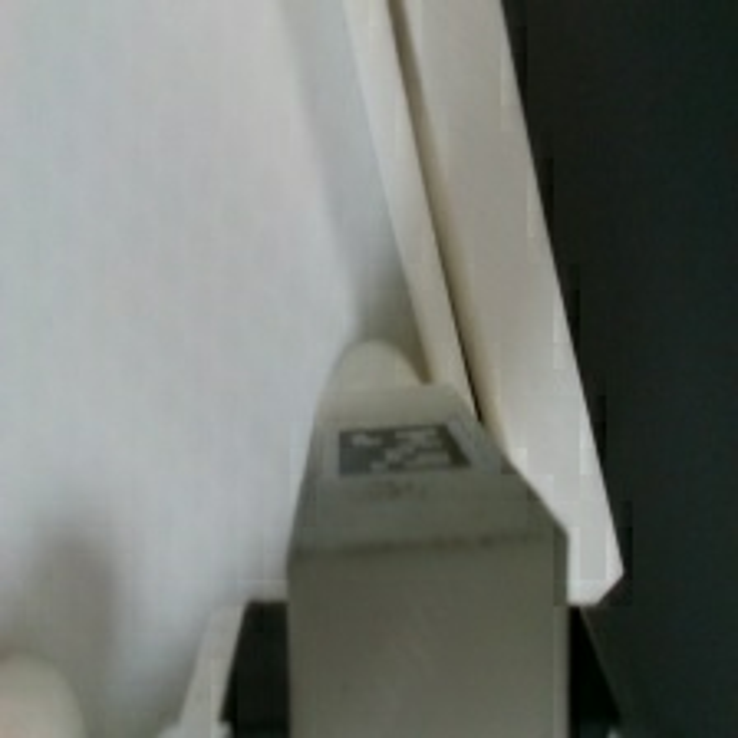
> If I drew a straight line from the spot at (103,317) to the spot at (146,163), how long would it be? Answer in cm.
Approximately 2.6 centimetres
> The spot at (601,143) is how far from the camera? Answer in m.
Approximately 0.153 metres
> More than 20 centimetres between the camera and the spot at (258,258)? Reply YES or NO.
NO
